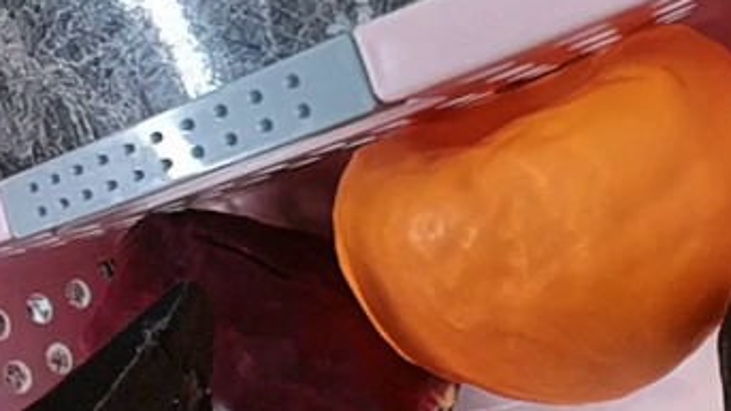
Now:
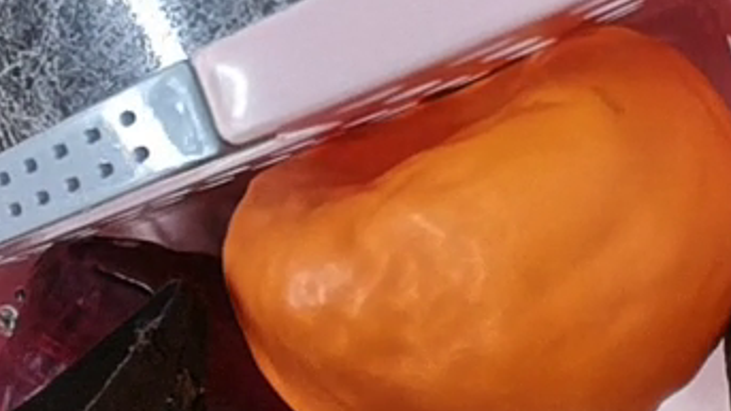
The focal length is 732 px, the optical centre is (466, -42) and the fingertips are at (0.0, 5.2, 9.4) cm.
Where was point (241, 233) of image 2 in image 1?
[357, 189]
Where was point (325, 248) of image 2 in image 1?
[444, 191]
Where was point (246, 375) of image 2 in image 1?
[340, 327]
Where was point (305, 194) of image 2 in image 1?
[421, 154]
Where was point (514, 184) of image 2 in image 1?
[603, 137]
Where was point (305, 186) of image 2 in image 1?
[417, 149]
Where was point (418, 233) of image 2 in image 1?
[525, 176]
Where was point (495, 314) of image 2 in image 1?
[585, 241]
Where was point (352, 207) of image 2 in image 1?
[467, 159]
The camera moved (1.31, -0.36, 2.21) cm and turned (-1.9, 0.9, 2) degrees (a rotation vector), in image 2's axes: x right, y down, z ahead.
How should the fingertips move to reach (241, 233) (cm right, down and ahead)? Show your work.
Same point in image 1: (357, 189)
Lens distortion: too large to triangulate
Depth by eye ≈ 8.8 cm
Right of the camera ≈ -2.9 cm
Down from the camera ≈ 3.6 cm
From the fingertips = (right, down, depth) − fingertips = (-2.9, 3.6, 8.8) − (0.0, 5.2, 9.4) = (-2.9, -1.6, -0.6) cm
Is that point where the fingertips would close? maybe
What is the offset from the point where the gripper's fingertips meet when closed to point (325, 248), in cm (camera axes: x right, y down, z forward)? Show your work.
Same point in image 1: (444, 191)
Lens distortion: too large to triangulate
Depth by eye ≈ 7.8 cm
Right of the camera ≈ -1.6 cm
Down from the camera ≈ 3.3 cm
From the fingertips = (right, down, depth) − fingertips = (-1.6, 3.3, 7.8) − (0.0, 5.2, 9.4) = (-1.6, -1.9, -1.6) cm
Is that point where the fingertips would close? no
